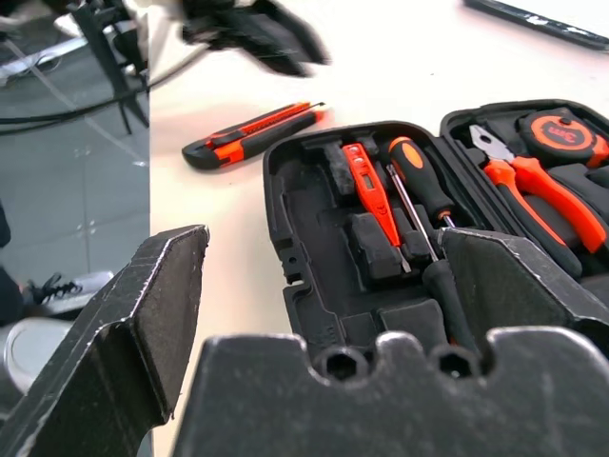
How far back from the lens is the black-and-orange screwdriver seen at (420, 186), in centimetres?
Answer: 26.4 cm
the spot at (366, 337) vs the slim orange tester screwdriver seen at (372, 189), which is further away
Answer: the slim orange tester screwdriver seen at (372, 189)
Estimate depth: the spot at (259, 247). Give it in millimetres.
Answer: 263 mm
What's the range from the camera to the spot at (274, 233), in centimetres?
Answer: 23.2 cm
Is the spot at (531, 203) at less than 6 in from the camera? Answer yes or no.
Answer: no
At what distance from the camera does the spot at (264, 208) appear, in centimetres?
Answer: 28.7 cm
